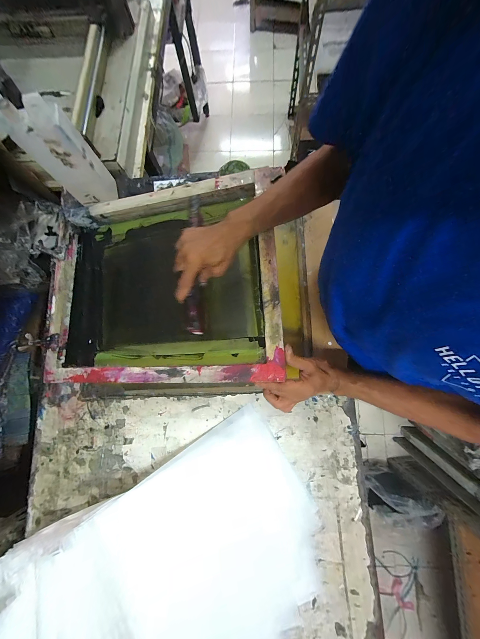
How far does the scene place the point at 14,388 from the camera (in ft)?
2.161

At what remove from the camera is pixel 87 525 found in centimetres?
38.7

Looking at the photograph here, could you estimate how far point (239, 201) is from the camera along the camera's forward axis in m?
0.470

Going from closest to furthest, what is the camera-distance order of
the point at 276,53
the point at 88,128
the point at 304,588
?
1. the point at 304,588
2. the point at 88,128
3. the point at 276,53

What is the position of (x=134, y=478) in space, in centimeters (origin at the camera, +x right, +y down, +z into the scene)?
(-22.6, 34.0, 47.4)

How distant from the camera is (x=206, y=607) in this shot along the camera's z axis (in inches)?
15.99

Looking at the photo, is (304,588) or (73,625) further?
(304,588)

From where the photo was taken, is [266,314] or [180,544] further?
[180,544]

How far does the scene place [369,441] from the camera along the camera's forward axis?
117.7cm

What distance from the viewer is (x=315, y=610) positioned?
419mm

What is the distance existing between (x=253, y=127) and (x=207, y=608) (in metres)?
2.258

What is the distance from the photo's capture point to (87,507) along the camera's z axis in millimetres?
455

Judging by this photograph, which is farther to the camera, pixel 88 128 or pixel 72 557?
pixel 88 128

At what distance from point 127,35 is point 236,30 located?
76.31 inches

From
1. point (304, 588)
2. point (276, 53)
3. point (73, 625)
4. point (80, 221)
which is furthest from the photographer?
point (276, 53)

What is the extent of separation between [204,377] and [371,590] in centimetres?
52.1

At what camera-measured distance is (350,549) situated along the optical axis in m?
0.434

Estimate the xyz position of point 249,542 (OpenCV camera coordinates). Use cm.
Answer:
(2.0, 45.1, 44.8)

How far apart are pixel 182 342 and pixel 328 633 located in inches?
24.09

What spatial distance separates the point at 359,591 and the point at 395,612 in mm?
1120

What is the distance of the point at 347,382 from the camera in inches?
15.10

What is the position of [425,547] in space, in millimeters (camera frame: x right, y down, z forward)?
(888, 1095, 1063)

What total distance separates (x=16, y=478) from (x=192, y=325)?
0.724 metres
